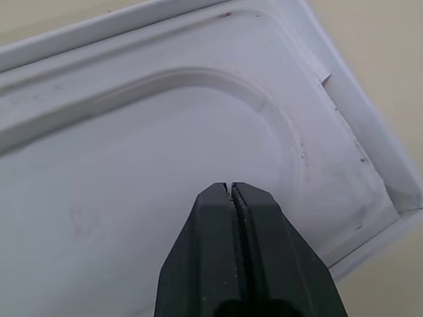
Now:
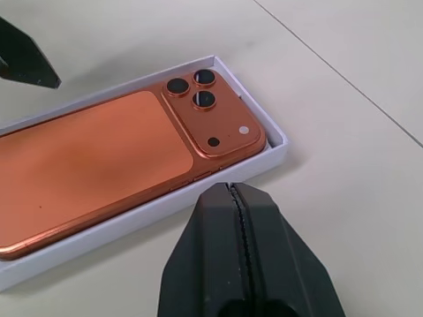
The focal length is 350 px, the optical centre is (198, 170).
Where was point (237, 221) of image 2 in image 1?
on the gripper
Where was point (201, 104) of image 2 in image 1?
moved
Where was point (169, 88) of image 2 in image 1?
moved
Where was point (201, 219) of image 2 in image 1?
on the gripper
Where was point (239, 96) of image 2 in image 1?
moved
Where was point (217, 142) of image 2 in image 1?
moved
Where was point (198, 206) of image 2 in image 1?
on the gripper
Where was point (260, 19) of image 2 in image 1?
out of view
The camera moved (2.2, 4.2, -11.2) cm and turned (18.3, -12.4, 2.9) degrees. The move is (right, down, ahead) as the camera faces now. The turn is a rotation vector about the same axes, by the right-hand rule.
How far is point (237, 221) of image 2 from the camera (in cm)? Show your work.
Same point in image 1: it moves with the camera, so can't triangulate
Depth by eye: about 7.3 cm
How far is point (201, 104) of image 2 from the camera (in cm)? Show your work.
Same point in image 1: it moved, so can't triangulate
Depth by eye: about 21.3 cm
